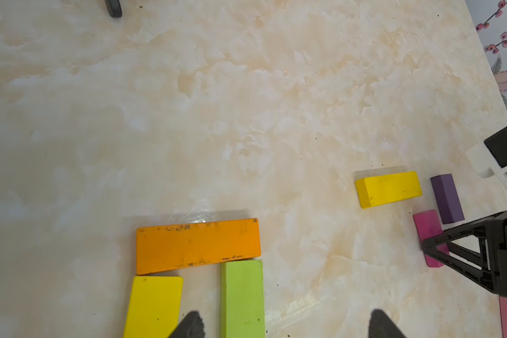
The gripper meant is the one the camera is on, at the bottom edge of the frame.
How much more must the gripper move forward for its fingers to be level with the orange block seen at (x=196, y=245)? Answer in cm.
approx. 8.9cm
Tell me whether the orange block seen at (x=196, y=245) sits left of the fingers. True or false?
true
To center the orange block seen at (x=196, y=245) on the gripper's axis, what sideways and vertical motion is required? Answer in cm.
6.5cm to the left / 4.3cm down
